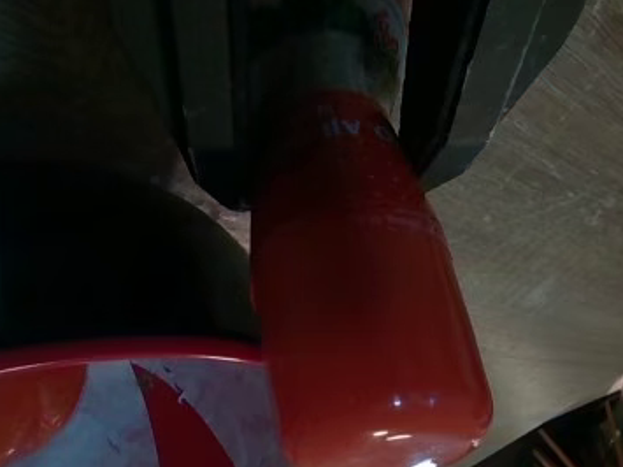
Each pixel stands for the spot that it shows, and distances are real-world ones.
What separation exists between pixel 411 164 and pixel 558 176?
0.539 feet

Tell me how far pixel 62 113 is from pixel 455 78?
0.094 metres

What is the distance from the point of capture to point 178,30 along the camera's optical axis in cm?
6.6

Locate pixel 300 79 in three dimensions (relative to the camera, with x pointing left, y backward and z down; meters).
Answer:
(0.002, -0.093, -0.020)

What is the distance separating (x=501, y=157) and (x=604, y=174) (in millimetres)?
55

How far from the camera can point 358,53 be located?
0.322ft

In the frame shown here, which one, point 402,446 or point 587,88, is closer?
point 402,446

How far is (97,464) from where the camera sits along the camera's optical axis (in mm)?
189

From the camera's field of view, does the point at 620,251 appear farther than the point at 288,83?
Yes

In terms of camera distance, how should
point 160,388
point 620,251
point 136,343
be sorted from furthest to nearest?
1. point 620,251
2. point 160,388
3. point 136,343

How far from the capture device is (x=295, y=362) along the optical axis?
7.2 cm

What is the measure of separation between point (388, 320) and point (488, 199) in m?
0.173

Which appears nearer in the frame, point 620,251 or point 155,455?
point 155,455

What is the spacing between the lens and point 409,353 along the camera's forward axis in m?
0.070

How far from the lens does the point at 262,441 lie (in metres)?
0.174

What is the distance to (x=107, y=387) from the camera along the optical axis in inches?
7.45

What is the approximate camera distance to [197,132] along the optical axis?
0.075 meters

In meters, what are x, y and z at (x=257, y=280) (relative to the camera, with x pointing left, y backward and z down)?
(0.006, -0.081, 0.005)

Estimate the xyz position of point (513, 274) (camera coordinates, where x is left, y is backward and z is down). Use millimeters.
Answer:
(-82, -291, 17)

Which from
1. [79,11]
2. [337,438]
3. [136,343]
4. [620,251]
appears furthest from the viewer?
[620,251]

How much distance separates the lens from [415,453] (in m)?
0.070

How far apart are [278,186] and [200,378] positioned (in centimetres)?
11.4
